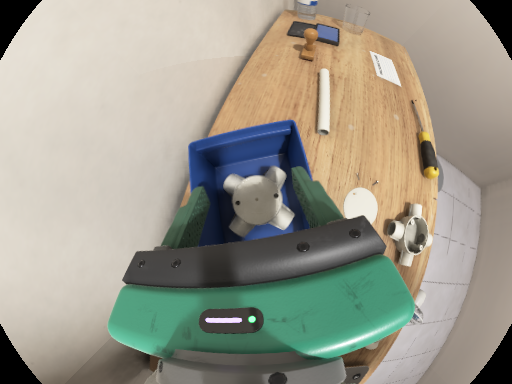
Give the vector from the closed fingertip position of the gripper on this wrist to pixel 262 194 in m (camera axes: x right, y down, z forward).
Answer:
(0.015, 0.008, 0.068)

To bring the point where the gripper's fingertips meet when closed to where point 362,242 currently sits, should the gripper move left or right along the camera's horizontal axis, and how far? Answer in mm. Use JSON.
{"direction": "right", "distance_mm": 45}

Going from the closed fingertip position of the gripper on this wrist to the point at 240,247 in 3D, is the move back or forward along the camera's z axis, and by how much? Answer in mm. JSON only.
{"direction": "back", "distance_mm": 89}

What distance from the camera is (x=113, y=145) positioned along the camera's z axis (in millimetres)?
128

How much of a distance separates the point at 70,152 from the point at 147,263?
0.125 meters

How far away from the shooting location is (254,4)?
0.771 feet

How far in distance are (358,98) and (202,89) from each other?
0.977 ft

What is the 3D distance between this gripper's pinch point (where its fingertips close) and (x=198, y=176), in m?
0.083

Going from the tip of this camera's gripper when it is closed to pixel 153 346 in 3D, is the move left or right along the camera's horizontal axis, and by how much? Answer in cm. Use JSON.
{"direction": "left", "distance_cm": 2.5}

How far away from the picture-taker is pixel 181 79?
0.184 metres

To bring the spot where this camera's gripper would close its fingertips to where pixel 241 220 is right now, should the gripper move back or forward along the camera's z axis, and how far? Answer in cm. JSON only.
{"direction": "forward", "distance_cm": 6.7}

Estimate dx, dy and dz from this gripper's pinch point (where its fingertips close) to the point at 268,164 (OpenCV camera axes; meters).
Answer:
(0.026, -0.037, 0.109)

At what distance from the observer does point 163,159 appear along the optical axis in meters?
0.213

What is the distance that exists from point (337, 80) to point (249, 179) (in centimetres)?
29.2

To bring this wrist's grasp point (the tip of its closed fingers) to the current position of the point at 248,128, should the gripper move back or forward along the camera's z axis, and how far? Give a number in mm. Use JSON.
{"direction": "forward", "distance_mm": 35}

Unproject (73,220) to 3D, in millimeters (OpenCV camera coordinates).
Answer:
(-170, 27, 95)

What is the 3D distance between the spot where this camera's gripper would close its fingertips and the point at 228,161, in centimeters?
12.1

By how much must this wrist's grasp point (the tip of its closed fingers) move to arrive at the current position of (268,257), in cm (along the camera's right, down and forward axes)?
(1.1, 2.8, -9.5)

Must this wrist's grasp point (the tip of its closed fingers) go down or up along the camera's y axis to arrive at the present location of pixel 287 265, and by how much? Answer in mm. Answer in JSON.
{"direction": "down", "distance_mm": 29}

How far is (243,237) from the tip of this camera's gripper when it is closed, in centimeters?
11.7
